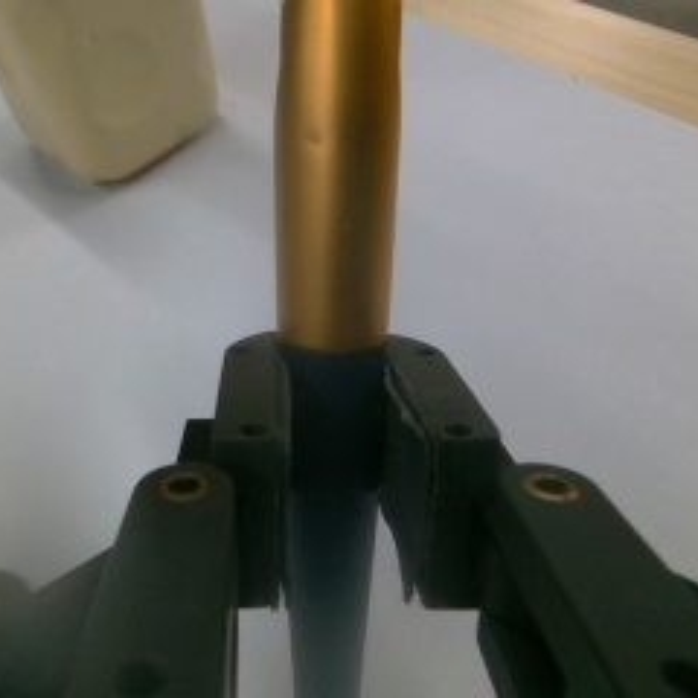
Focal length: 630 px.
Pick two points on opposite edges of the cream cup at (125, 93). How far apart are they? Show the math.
Actual size ≈ 9.2 cm
Edge pixels: (4, 93), (216, 93)
Apparent size = 216 − 4 = 212 px
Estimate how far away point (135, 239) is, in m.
0.265
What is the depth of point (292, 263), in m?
0.073
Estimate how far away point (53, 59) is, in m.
0.233
